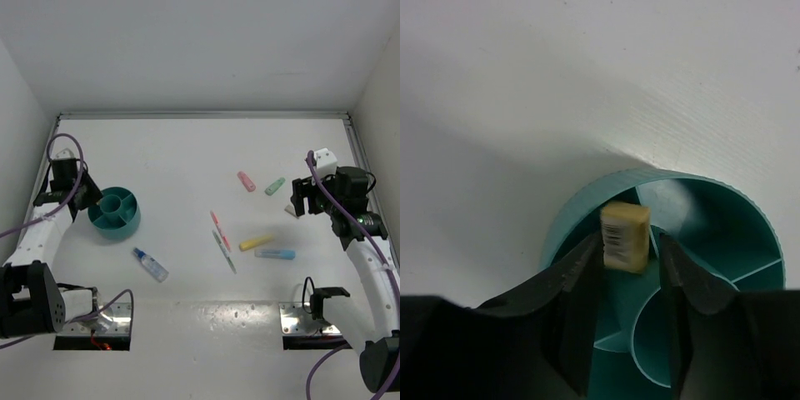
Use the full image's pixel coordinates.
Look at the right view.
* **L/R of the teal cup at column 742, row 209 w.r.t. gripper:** right
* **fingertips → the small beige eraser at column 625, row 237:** 1cm
